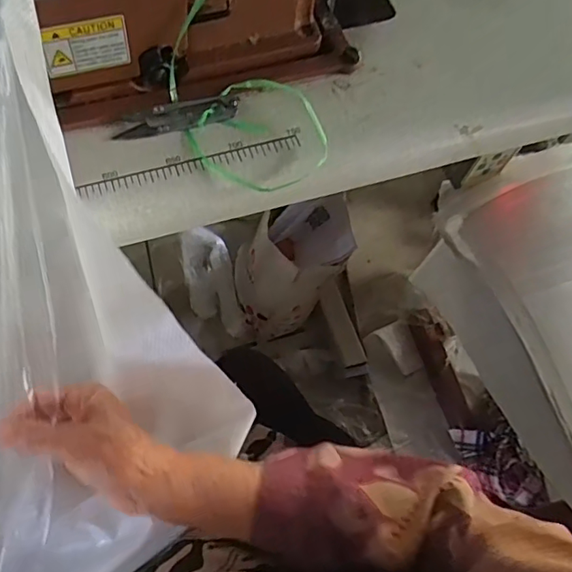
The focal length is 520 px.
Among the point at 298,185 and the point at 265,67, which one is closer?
the point at 298,185

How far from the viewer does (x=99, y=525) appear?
0.372 meters

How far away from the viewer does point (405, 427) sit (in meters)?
1.067

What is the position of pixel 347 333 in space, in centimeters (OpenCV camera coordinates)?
(12.2, 10.0, 108.8)

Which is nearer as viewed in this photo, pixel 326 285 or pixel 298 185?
pixel 298 185

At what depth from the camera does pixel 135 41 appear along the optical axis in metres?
0.401

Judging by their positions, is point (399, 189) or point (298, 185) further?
point (399, 189)

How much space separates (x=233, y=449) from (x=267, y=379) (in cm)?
28.7

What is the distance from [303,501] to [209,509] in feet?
0.201

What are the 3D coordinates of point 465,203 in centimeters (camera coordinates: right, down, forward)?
(21.7, -9.8, 68.6)

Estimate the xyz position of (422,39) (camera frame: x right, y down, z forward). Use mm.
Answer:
(121, -221, 517)

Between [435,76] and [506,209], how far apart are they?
0.225m

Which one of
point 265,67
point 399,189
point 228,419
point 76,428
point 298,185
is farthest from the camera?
point 399,189

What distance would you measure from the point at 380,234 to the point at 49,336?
101.9cm

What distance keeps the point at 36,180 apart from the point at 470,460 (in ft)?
3.070

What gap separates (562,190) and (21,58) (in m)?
0.585

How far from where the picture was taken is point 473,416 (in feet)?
3.477

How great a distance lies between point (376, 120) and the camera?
45.8 cm

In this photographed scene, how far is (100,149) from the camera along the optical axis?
0.407 meters

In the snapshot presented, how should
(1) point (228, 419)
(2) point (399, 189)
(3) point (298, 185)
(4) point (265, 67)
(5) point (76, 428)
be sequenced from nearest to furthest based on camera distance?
1. (5) point (76, 428)
2. (1) point (228, 419)
3. (3) point (298, 185)
4. (4) point (265, 67)
5. (2) point (399, 189)

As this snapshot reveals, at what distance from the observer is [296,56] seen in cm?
48.1

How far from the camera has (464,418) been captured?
107.1cm

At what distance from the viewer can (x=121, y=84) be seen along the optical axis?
427 mm
